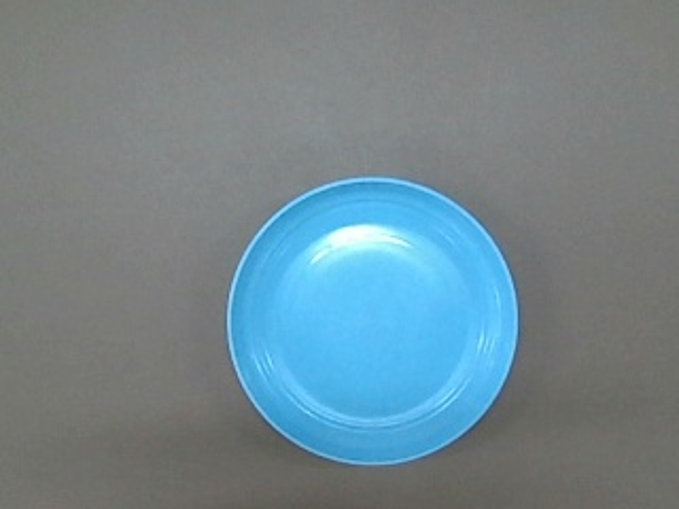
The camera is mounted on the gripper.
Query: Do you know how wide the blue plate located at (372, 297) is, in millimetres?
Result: Approx. 196 millimetres
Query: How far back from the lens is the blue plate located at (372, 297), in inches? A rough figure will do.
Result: Approx. 23 inches
